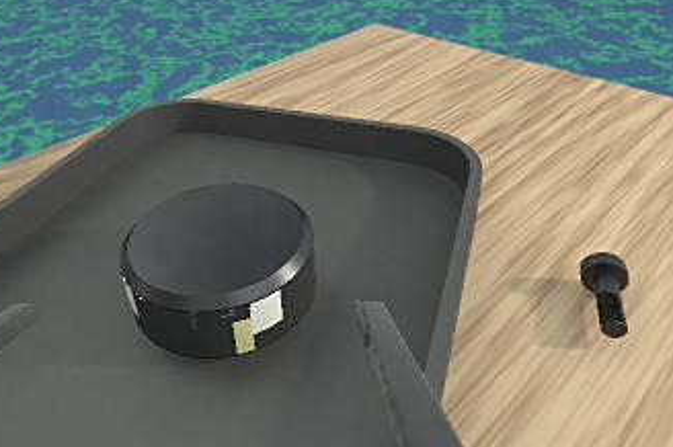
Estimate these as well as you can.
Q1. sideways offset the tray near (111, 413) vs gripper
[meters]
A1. left 0.043 m

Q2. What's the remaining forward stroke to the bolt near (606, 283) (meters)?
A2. 0.081 m

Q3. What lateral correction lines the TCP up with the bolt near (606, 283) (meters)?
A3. right 0.159 m

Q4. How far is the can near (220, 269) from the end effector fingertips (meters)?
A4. 0.067 m

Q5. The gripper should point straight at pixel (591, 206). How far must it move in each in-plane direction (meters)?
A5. right 0.190 m, then up 0.004 m

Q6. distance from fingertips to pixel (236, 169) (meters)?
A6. 0.201 m

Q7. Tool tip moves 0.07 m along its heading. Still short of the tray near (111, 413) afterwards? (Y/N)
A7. N

